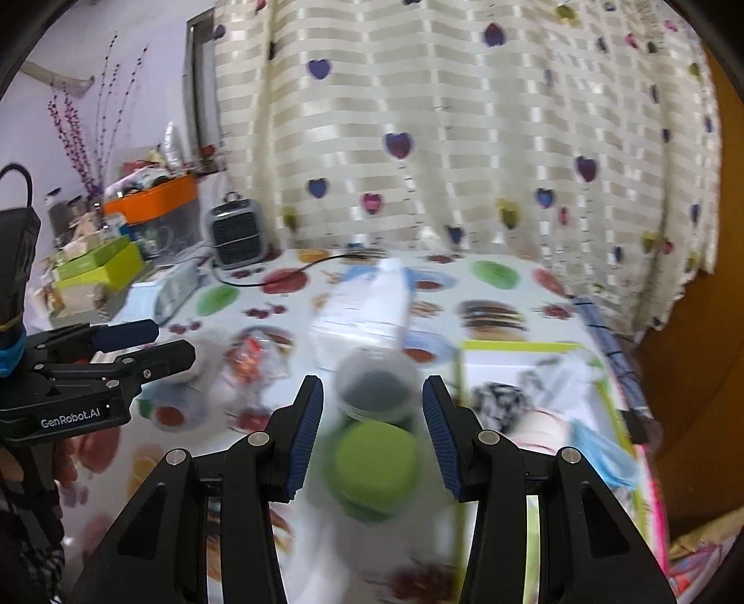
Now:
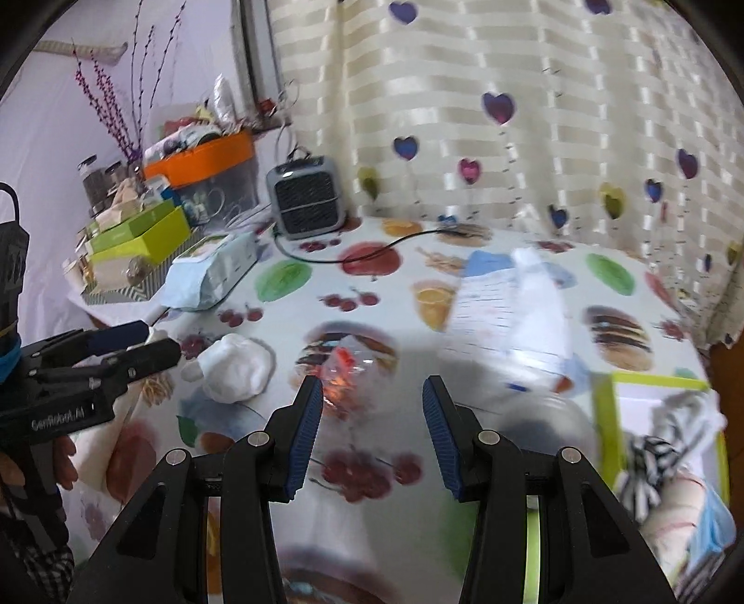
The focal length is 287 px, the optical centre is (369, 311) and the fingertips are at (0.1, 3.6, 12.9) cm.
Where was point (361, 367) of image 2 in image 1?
[265, 349]
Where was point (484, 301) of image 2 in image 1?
[343, 295]
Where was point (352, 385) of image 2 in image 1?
[258, 362]
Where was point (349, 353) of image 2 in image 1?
[257, 341]
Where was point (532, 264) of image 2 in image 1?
[393, 268]
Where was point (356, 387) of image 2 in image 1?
[260, 363]
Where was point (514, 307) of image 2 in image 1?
[362, 296]
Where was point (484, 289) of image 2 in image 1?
[346, 288]
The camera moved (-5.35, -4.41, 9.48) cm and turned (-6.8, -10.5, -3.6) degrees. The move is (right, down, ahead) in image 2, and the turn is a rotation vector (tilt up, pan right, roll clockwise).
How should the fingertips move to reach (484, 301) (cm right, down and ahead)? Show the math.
Same point in image 1: (343, 295)
Lens distortion: too large to triangulate
Estimated depth ~ 19.7 cm
Right of the camera ~ 8.3 cm
Down from the camera ~ -0.7 cm
Offset = (right, down, depth) - fingertips = (8.3, -0.7, 19.7) - (0.1, 3.6, 12.9) = (8.2, -4.3, 6.8) cm
Is that point where the fingertips would close? no
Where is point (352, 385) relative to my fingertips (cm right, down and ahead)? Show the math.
Same point in image 1: (258, 362)
Lens distortion: small
Without the rotation = (258, 362) rotated by (6.8, 10.5, 3.6) degrees = (314, 321)
Parallax in y = 321 - 385 = -64 px
Pixels from centre = 321 - 311 = 10 px
Depth = (focal length * move down - pixels from centre * move ahead) / parallax = (287 * (-4.41) - 10 * 9.48) / (-64) = (-1265.67 - 94.8) / (-64) = -1360.47 / (-64) = 21.3 cm
Right of the camera = (x - centre x) * depth / focal length = (352 - 369) * 21.3 / 287 = -1.3 cm
Down from the camera = (y - centre y) * depth / focal length = (385 - 311) * 21.3 / 287 = 5.5 cm
Offset = (right, down, depth) - fingertips = (-1.3, 5.5, 21.3) - (0.1, 3.6, 12.9) = (-1.4, 1.9, 8.4) cm
Is that point where the fingertips would close? no
